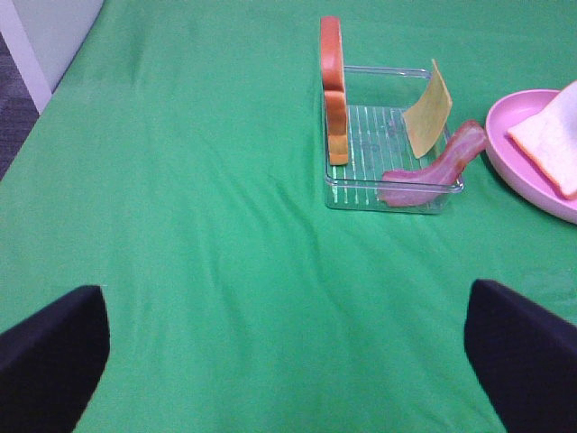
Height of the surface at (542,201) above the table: 0.02 m
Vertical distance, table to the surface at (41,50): 0.05 m
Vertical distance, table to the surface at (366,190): 0.02 m
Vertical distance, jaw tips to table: 0.25 m
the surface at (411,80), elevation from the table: 0.03 m
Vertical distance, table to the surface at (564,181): 0.02 m
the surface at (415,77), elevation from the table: 0.04 m
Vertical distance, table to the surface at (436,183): 0.03 m
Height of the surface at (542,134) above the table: 0.03 m
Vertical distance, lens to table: 0.36 m
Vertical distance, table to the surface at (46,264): 0.00 m
